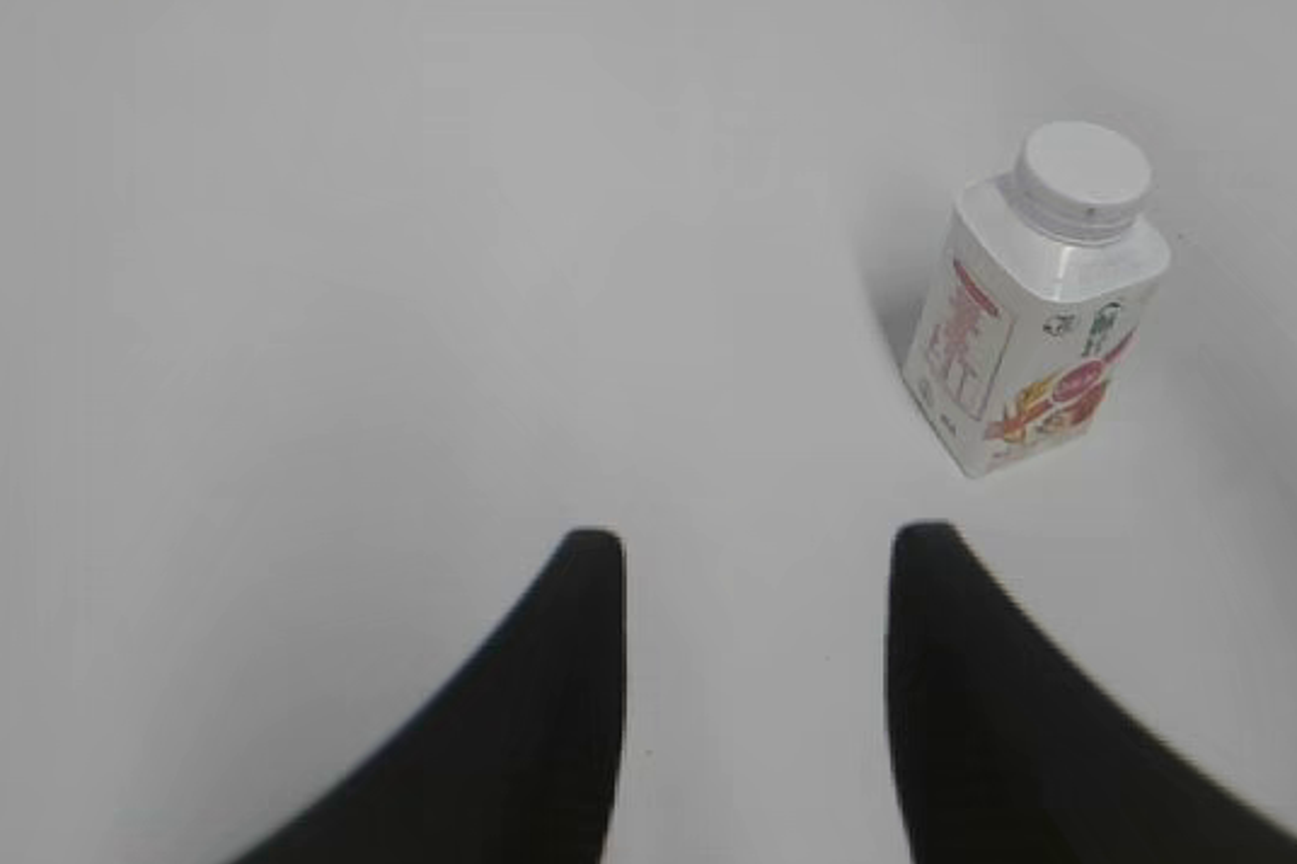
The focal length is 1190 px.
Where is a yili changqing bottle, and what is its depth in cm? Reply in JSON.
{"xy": [1034, 315], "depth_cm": 36.7}
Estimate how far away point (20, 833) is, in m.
0.324
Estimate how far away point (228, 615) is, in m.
0.369
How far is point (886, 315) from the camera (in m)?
0.466
